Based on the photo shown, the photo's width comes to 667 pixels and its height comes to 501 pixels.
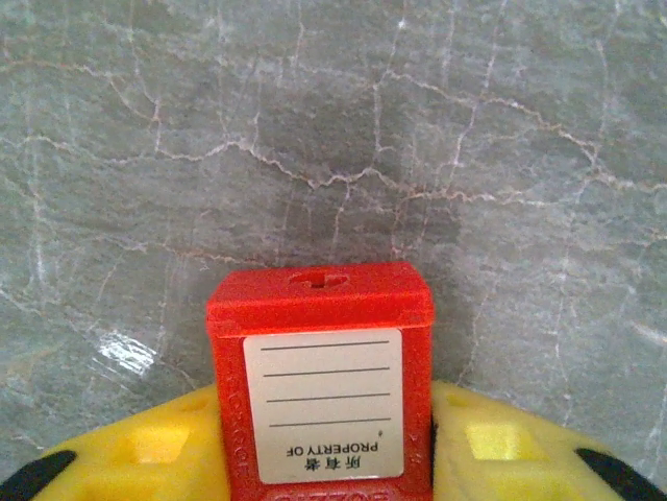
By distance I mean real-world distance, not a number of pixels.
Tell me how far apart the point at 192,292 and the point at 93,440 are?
0.106ft

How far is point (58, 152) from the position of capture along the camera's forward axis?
0.267 ft

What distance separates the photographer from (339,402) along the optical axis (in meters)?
0.071

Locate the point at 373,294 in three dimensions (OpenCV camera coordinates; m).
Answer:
(0.008, 0.007, 0.069)

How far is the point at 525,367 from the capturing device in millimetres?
92

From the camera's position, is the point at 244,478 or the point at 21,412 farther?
the point at 21,412

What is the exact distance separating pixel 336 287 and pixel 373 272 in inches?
0.41

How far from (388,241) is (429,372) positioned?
2.8 cm

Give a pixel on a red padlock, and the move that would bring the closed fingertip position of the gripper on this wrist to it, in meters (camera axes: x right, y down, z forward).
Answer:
[321, 386], offset (-0.002, -0.011, -0.023)

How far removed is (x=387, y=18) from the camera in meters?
0.076

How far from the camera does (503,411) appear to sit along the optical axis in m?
0.073

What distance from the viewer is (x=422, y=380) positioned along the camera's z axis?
71mm

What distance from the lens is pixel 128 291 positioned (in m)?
0.088

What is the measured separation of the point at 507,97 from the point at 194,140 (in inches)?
2.43

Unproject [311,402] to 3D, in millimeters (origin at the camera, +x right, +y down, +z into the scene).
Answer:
(-3, 26, 71)

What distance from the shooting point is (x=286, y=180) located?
0.083m
